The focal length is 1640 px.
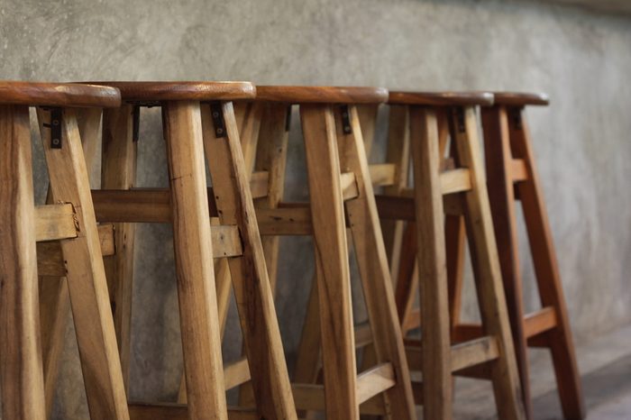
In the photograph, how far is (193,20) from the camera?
3549mm

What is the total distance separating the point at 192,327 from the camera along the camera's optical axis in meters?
2.59

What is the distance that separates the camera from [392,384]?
3.38m

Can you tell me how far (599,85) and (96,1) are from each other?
3318mm

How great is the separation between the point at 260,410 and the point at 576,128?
10.7 ft

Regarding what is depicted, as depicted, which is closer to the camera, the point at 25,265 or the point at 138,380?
the point at 25,265

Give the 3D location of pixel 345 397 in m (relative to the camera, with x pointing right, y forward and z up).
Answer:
(0.06, 3.15, -0.36)

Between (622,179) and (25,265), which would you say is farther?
(622,179)

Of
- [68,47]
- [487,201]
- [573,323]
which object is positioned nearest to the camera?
[68,47]

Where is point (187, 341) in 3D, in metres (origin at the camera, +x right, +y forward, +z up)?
(-0.20, 2.60, -0.21)

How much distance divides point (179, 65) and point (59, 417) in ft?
2.60

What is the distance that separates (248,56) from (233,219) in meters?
1.03

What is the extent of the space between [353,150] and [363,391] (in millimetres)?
481

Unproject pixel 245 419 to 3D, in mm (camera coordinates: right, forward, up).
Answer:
(-126, 2957, -377)

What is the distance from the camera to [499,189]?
166 inches

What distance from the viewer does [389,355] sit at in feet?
11.1

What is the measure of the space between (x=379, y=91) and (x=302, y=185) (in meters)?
0.91

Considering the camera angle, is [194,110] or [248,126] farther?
[248,126]

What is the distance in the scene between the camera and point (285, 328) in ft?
13.4

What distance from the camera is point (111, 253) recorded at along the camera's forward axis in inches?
117

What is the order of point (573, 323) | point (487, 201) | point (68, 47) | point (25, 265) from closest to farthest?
point (25, 265) → point (68, 47) → point (487, 201) → point (573, 323)

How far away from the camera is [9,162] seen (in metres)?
2.23

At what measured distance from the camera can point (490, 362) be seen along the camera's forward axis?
3.97 metres
